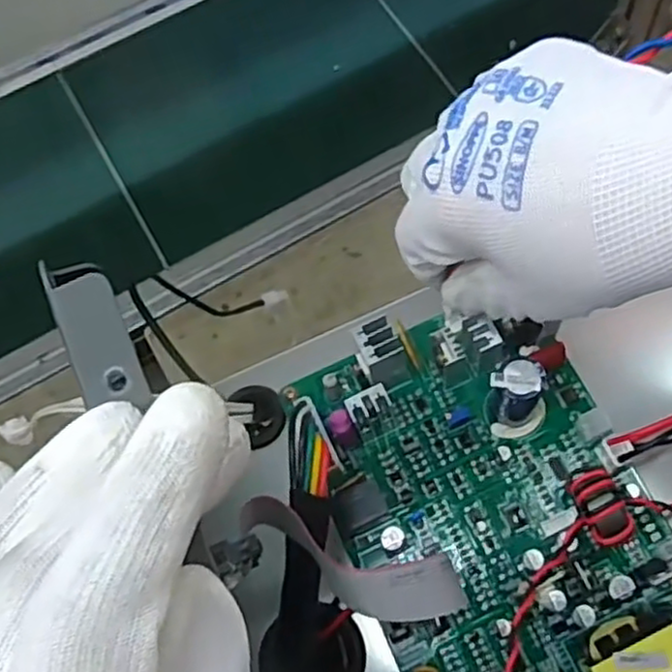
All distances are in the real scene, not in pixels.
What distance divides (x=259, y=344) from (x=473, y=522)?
0.446 metres

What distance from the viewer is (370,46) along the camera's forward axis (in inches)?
32.55

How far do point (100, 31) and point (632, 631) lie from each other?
0.884 meters

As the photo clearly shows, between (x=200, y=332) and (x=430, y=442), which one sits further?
(x=200, y=332)

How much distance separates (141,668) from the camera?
0.119m

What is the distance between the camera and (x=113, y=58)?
0.877m

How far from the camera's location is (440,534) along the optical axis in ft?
0.903

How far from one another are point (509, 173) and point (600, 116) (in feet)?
0.096

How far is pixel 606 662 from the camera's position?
0.223 meters

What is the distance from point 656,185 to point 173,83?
0.780 m

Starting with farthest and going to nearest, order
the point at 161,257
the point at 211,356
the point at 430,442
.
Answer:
the point at 161,257 → the point at 211,356 → the point at 430,442

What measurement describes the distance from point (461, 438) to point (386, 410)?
3.3cm

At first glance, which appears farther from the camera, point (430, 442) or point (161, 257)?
point (161, 257)

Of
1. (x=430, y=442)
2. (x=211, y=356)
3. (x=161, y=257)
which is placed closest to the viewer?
(x=430, y=442)

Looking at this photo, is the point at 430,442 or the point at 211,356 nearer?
the point at 430,442

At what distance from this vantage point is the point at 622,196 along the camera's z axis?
0.184 metres

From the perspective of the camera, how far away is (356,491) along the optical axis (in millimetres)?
284

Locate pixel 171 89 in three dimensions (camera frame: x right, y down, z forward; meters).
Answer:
(-0.183, -0.284, 0.864)

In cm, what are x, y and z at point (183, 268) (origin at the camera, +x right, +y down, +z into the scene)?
(-15.0, -6.7, 75.3)

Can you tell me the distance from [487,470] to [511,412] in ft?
0.084

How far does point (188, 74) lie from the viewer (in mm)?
872

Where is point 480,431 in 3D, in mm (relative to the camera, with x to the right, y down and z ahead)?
(62, 40, 288)

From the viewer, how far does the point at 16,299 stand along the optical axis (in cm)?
73.0
